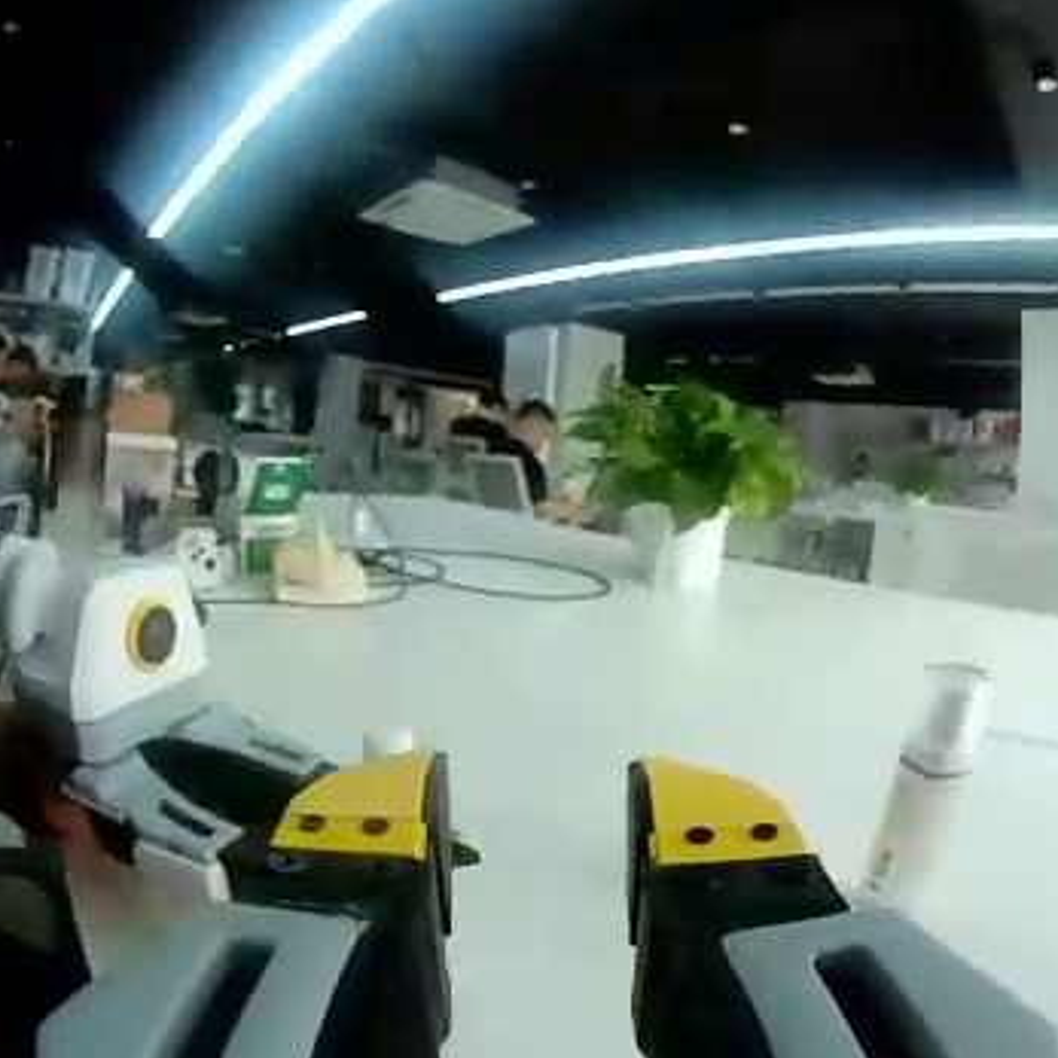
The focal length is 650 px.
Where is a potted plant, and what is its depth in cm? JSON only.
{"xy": [687, 461], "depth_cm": 89.4}
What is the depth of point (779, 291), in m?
4.731
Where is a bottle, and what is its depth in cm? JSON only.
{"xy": [937, 754], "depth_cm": 20.8}
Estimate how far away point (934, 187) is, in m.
2.945
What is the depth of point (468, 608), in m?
0.755
